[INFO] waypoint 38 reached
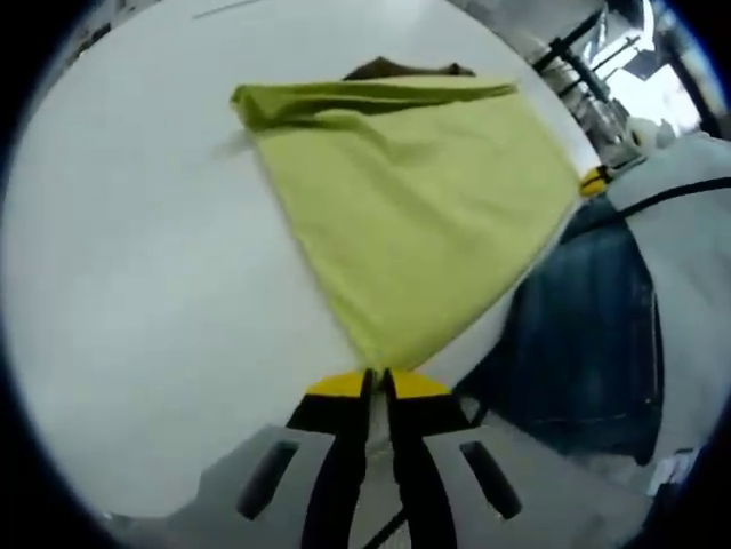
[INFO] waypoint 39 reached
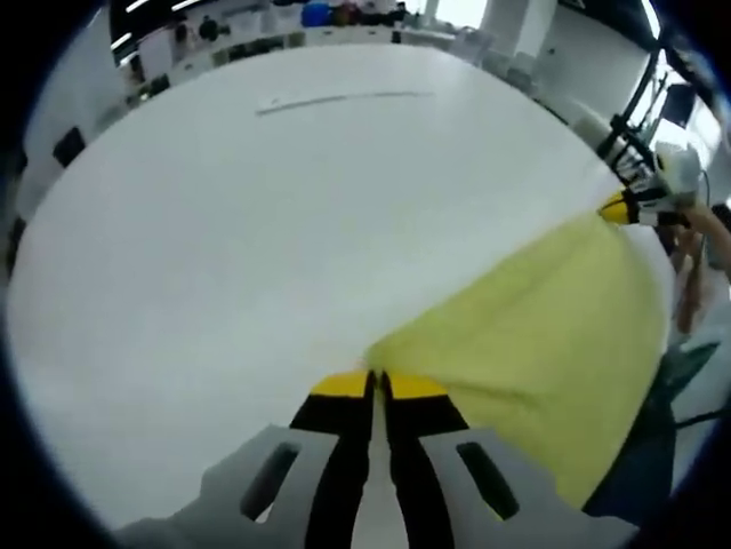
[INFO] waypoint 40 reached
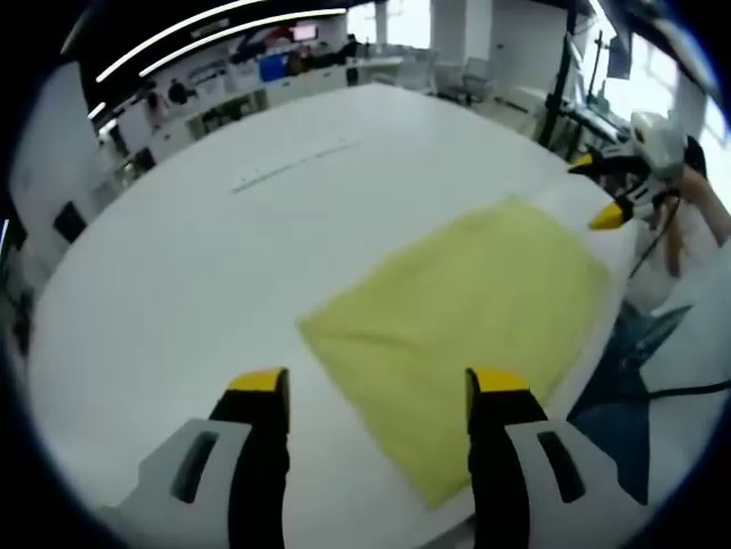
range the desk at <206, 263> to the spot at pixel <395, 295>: 10.6 inches.
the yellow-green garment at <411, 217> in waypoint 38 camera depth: 5.6 inches.
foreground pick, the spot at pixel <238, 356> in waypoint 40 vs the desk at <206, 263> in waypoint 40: The spot at pixel <238, 356> in waypoint 40.
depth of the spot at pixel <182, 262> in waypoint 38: 4.0 inches.
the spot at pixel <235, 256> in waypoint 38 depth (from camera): 4.4 inches.
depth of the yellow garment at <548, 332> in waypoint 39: 5.7 inches.
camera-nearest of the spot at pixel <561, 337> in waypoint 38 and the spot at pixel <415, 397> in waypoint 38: The spot at pixel <415, 397> in waypoint 38.
